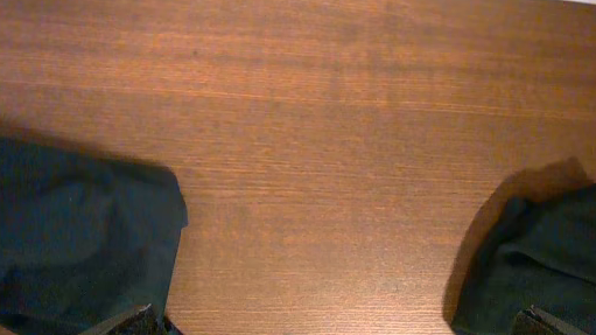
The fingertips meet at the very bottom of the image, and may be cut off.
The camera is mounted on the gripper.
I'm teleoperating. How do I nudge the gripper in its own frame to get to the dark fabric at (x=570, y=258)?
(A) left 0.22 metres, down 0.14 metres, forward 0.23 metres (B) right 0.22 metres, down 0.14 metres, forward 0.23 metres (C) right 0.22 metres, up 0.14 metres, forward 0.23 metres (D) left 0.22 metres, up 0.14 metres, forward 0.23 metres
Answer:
(B)
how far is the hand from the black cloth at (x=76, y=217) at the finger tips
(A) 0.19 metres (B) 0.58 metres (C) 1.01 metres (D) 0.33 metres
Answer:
(D)
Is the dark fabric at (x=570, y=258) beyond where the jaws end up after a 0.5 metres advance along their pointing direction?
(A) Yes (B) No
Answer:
(B)
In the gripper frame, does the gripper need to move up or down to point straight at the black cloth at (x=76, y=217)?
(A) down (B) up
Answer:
(A)
